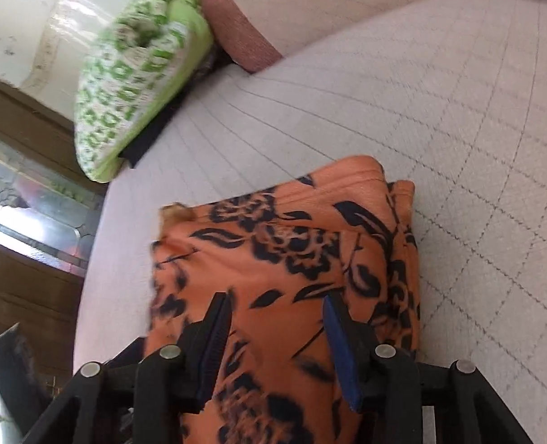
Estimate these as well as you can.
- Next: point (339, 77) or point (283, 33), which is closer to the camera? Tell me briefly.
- Depth-wise, of point (339, 77) and point (283, 33), the nearer is point (339, 77).
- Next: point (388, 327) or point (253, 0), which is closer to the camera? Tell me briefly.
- Depth-wise, of point (388, 327) and point (253, 0), the nearer is point (388, 327).
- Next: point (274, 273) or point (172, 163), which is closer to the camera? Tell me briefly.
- Depth-wise, of point (274, 273) and point (172, 163), the nearer is point (274, 273).
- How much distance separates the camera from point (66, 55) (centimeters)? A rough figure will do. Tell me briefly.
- Point (66, 55) sits 64 cm from the camera.
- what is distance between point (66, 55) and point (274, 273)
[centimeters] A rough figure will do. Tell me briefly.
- As the crow flies, point (66, 55) to point (274, 273) is 110 cm.
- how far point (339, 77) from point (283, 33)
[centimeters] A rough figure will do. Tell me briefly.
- The actual distance between point (339, 77) and point (283, 33) is close to 15 cm.
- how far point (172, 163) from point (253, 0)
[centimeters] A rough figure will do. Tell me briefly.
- Between point (172, 163) and point (253, 0), the distance is 32 cm.
